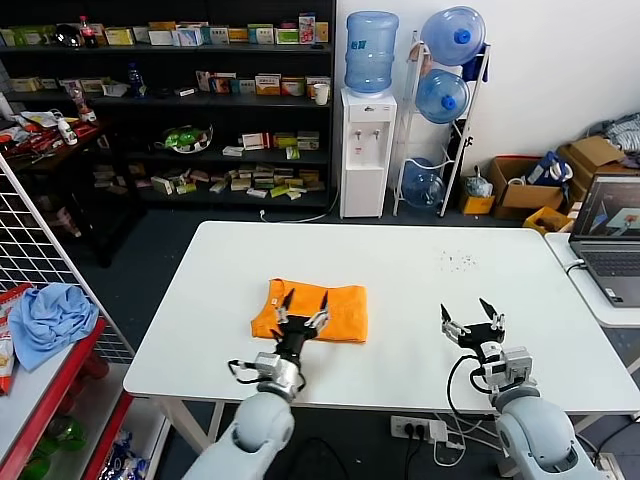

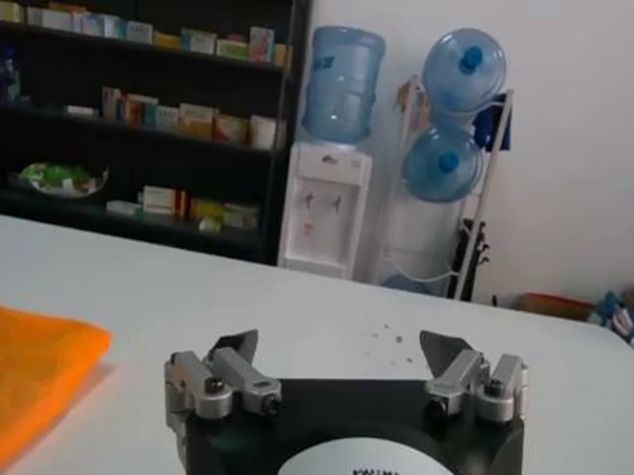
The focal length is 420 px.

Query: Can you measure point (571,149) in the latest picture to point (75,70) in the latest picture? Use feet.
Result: 7.3 ft
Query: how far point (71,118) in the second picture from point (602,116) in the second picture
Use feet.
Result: 7.2 ft
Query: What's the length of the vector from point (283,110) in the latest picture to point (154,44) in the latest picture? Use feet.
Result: 1.8 ft
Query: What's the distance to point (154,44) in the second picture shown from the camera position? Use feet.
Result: 5.3 ft
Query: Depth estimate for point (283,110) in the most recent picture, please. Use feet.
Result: 5.3 ft
